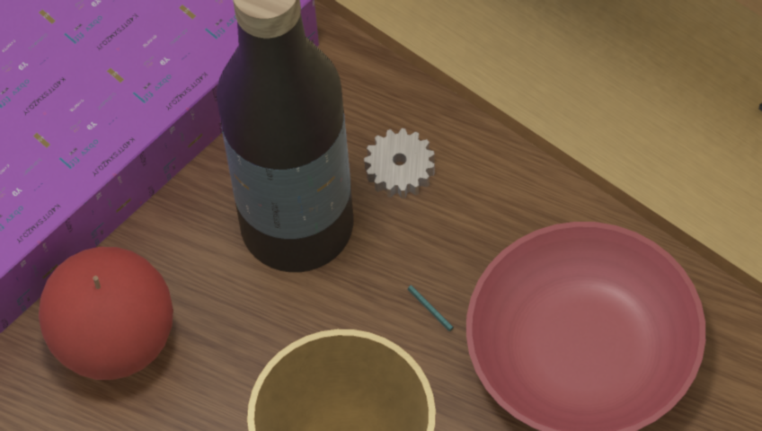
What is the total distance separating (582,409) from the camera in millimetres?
1318

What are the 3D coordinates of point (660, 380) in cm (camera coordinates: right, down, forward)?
(14.0, 8.3, 131.9)

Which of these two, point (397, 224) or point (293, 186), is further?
point (397, 224)

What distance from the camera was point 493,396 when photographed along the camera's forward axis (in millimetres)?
1301

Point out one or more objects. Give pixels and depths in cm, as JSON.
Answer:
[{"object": "gear", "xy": [403, 173], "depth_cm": 137.6}]

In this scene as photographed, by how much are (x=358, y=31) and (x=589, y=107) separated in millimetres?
136

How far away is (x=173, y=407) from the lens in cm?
133.2

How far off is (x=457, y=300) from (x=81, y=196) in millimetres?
200

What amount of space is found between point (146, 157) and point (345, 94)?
12.3 cm

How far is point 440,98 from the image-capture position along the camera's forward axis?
140.7cm

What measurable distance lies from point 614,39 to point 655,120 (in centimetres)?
5.4

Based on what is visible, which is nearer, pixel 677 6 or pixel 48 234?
pixel 48 234

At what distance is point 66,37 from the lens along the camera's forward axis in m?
1.37

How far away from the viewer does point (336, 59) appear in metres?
1.42

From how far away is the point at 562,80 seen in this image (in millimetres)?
1394

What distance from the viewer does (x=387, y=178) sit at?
137.6 centimetres

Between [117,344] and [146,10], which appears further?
[146,10]

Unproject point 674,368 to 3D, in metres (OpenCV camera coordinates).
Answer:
(0.147, 0.077, 1.318)
